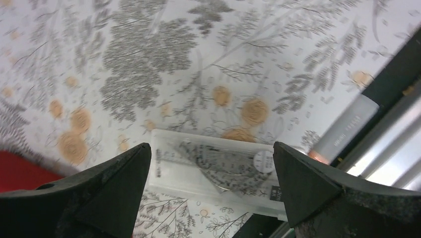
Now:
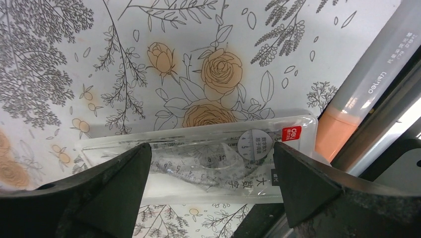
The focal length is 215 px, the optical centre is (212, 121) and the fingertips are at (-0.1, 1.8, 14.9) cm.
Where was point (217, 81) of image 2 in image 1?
[250, 117]
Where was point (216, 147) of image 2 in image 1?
[239, 157]
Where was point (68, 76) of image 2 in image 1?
[158, 92]
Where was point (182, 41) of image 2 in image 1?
[236, 89]
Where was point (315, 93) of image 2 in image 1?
[307, 137]
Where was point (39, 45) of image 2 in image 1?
[149, 71]
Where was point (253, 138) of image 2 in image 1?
[265, 156]
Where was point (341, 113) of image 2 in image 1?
[318, 155]
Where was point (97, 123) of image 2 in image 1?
[160, 126]
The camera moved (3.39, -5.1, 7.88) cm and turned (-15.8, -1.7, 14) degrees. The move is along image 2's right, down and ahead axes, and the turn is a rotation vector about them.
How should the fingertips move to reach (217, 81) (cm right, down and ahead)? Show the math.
In image 1: (250, 117)
Lens distortion: small
Without the rotation = (250, 117) rotated by (15.8, 1.7, -14) degrees = (249, 46)
Shift in y = 46 - 81 = -35 px
Pixels from centre = 46 - 121 = -75 px
Depth = (focal length * move down - pixels from centre * move ahead) / shift = (215 * (-5.1) - (-75) * 7.88) / (-35) = (-1096.5 - (-591)) / (-35) = -505.5 / (-35) = 14.4 cm
Right of the camera = (x - centre x) * depth / focal length = (217 - 212) * 14.4 / 215 = 0.3 cm
Down from the camera = (y - centre y) * depth / focal length = (81 - 121) * 14.4 / 215 = -2.7 cm
From the fingertips = (right, down, depth) - fingertips = (0.3, -2.7, 14.4) - (-0.1, 1.8, 14.9) = (0.4, -4.5, -0.5) cm
Is that point where the fingertips would close? no
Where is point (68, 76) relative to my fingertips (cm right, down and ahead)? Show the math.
In image 1: (158, 92)
Lens distortion: small
Without the rotation = (158, 92) rotated by (15.8, 1.7, -14) degrees = (148, 43)
Shift in x = 148 - 68 = 80 px
Pixels from centre = 148 - 212 = -64 px
Depth = (focal length * move right - pixels from centre * move ahead) / shift = (215 * 3.39 - (-64) * 7.88) / 80 = (728.85 - (-504.32)) / 80 = 1233.17 / 80 = 15.4 cm
Right of the camera = (x - centre x) * depth / focal length = (68 - 212) * 15.4 / 215 = -10.3 cm
Down from the camera = (y - centre y) * depth / focal length = (76 - 121) * 15.4 / 215 = -3.2 cm
From the fingertips = (right, down, depth) - fingertips = (-10.3, -3.2, 15.4) - (-0.1, 1.8, 14.9) = (-10.2, -5.0, 0.5) cm
Is that point where the fingertips would close? no
